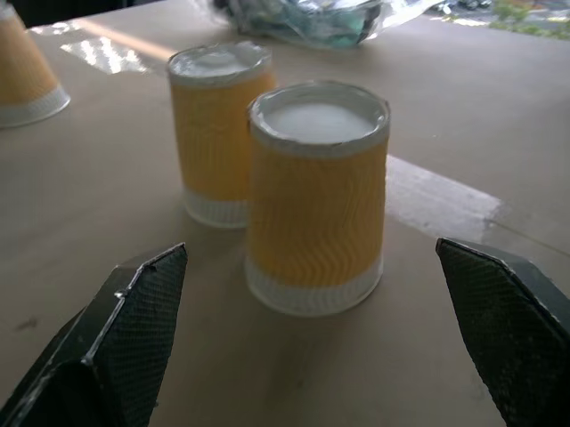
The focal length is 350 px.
(1) Next: the spot at (317, 299) or the spot at (144, 410), which is closer to the camera?
Solution: The spot at (144, 410).
(2) Quick sanity check: the spot at (326, 109) more than 340 mm out from the camera?
Solution: No.
(3) So how far away from us is the spot at (135, 58) in this picture in mm?
Solution: 445 mm.
(4) what is distance of the spot at (541, 378) to the camera
Measure in mm.
Solution: 62 mm.
(5) What's the depth to the spot at (297, 287) in mm?
Solution: 163 mm.
(6) What's the depth to the spot at (312, 329) in mm?
Solution: 165 mm.
